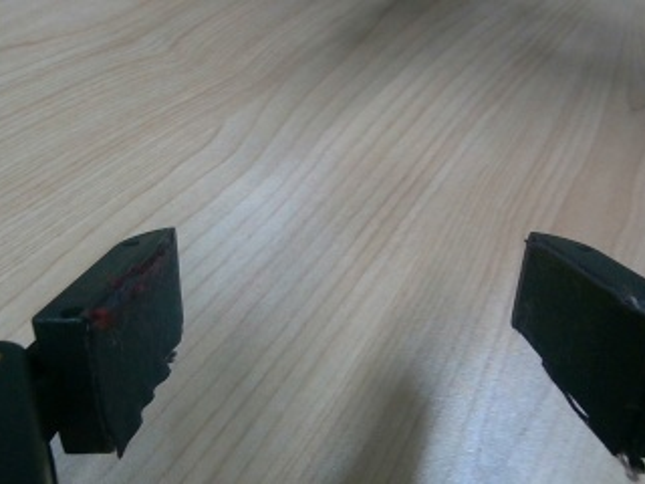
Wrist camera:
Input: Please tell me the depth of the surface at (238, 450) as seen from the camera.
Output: Approximately 10.5 cm.
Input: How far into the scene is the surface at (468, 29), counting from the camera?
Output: Approximately 22.8 cm.
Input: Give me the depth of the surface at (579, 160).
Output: Approximately 18.2 cm.
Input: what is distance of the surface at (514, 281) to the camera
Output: Approximately 14.4 cm.
